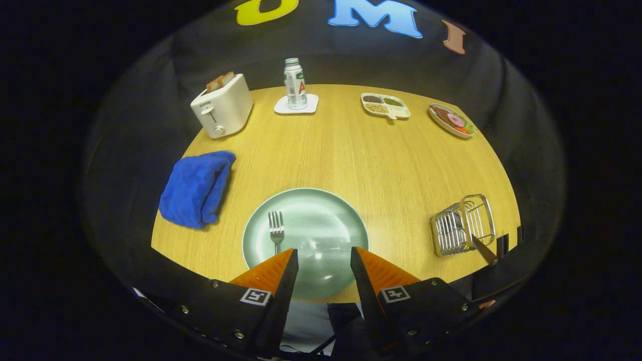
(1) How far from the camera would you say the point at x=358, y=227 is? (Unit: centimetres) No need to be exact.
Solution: 24 centimetres
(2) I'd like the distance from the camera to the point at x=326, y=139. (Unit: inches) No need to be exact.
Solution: 14 inches
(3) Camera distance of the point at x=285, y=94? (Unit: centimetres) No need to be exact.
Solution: 48 centimetres
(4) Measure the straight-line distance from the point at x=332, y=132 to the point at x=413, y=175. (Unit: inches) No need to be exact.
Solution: 9 inches
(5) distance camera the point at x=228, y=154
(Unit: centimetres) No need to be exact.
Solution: 30 centimetres
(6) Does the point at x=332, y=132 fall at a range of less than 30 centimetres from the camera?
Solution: No
